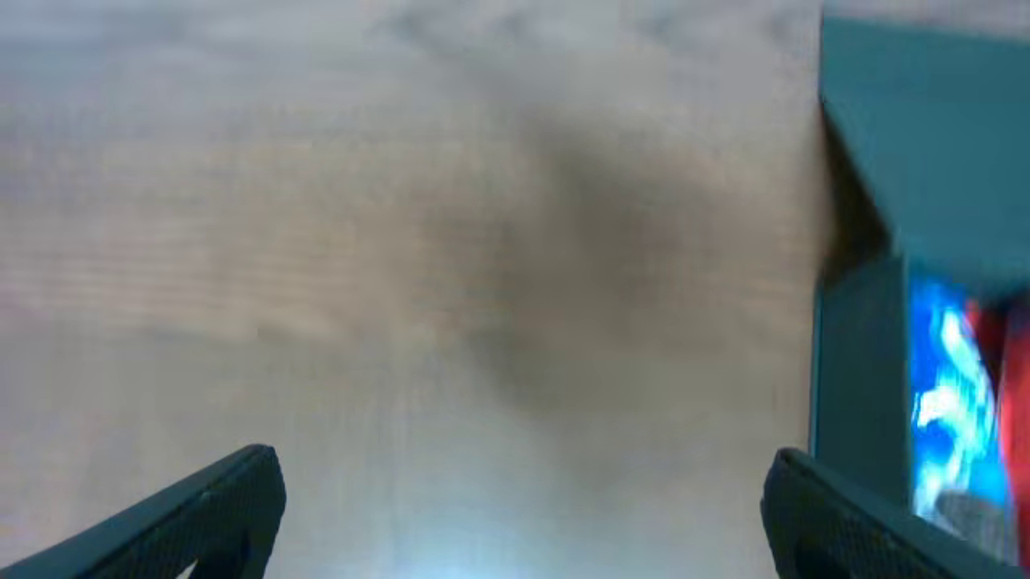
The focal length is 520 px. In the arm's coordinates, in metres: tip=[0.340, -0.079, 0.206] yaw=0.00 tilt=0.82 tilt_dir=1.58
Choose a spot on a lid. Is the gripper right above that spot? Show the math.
Lid: at (924, 89)
Where the gripper would land: (521, 483)
Error right in the image ≈ 0.294 m
Error up in the image ≈ 0.271 m
Image right, in the arm's axes = (cos(yaw), sin(yaw)) = (cos(0.00), sin(0.00)) = (1.000, 0.000)
Image up, in the arm's axes = (-sin(yaw), cos(yaw)) = (0.000, 1.000)
Move = error right × image right + error up × image up = 0.294 × (1.000, 0.000) + 0.271 × (0.000, 1.000) = (0.294, 0.271) m
New position = tip + move = (0.340, -0.079) + (0.294, 0.271) = (0.634, 0.192) m
Distance to move = √(0.294² + 0.271²) = 0.400 m
Lined up (within 0.02 m)? 0.400 ≥ 0.02, so no
